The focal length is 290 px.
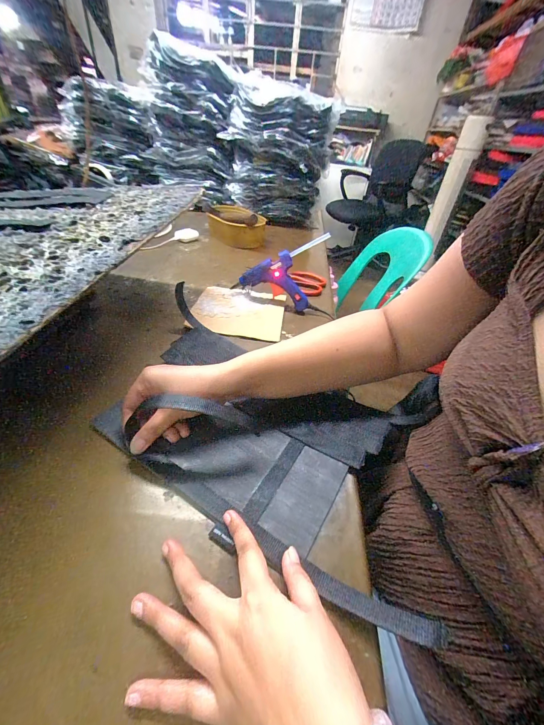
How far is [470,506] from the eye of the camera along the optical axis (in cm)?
22.5

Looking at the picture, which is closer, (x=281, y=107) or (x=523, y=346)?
(x=523, y=346)

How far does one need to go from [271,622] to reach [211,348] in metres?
0.33

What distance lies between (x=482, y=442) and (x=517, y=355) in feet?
0.20

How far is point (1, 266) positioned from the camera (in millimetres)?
257

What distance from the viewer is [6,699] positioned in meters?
0.18

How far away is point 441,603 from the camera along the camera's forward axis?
251 millimetres

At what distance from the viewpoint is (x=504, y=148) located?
1.58 m

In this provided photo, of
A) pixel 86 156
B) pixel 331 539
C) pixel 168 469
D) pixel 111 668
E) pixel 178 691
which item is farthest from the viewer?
pixel 86 156

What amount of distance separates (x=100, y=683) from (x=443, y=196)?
2375 mm

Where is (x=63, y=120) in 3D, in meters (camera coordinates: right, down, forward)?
(-0.637, -0.742, 0.900)

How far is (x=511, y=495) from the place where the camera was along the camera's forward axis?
17.2cm

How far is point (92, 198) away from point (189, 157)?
65.1 cm

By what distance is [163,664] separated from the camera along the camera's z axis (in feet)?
0.62

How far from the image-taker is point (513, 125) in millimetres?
1540

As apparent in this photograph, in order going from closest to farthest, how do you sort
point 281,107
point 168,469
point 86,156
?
point 168,469 → point 281,107 → point 86,156

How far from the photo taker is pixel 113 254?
0.28 metres

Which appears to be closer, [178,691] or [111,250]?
[178,691]

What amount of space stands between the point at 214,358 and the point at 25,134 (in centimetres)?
116.9

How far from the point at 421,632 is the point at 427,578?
0.08 meters

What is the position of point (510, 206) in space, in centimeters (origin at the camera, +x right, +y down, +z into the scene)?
(17.2, -11.2, 21.2)

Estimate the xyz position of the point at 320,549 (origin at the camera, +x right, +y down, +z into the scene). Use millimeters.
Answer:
(41, 158, 248)

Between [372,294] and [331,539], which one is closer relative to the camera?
[331,539]
